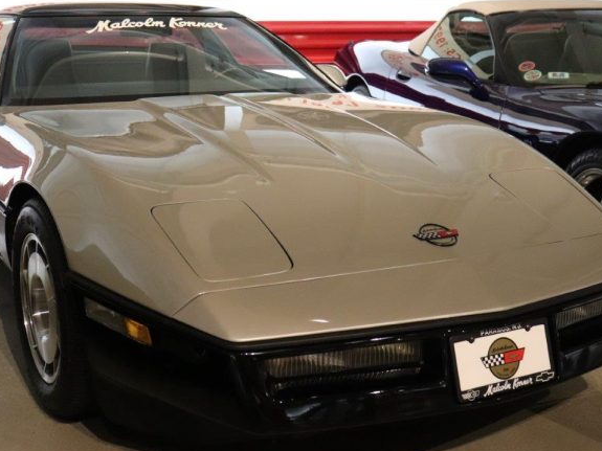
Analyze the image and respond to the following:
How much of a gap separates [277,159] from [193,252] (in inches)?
21.0

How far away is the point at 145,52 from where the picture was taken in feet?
10.7

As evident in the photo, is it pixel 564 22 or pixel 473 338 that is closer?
pixel 473 338

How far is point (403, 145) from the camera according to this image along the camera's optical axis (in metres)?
2.62

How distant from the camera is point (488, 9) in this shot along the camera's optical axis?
168 inches

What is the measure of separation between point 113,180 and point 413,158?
833 millimetres

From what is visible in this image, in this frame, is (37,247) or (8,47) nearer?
(37,247)

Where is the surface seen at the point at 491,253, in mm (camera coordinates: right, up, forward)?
(440, -65, 2142)

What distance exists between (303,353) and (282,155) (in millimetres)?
770

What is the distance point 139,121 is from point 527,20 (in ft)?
7.04

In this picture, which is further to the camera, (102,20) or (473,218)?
(102,20)

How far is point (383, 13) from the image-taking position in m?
7.55

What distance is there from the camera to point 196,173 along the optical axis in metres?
2.31

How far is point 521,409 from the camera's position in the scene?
245 centimetres

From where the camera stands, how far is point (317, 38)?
657cm

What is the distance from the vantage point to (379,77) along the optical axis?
4635 millimetres

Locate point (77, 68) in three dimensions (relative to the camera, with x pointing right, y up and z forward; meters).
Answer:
(-0.76, 0.53, 3.09)

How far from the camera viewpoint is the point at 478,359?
196 cm

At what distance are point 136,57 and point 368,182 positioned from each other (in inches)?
49.4

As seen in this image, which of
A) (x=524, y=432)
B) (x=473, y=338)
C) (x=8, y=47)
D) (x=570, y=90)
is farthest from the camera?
(x=570, y=90)

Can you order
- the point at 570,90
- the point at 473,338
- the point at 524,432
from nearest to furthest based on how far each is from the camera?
the point at 473,338 → the point at 524,432 → the point at 570,90

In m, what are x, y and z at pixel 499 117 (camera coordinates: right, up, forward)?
(0.81, 0.44, 3.78)

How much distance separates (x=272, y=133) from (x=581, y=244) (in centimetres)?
90
